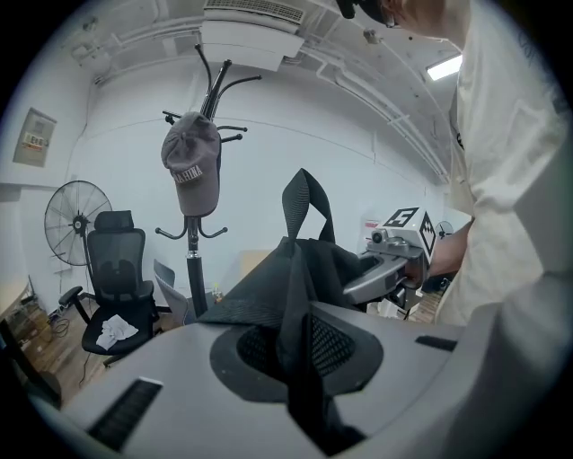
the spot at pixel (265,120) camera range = 1.2 metres
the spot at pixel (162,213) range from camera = 1.1 metres
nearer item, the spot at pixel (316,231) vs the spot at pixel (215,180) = the spot at pixel (215,180)
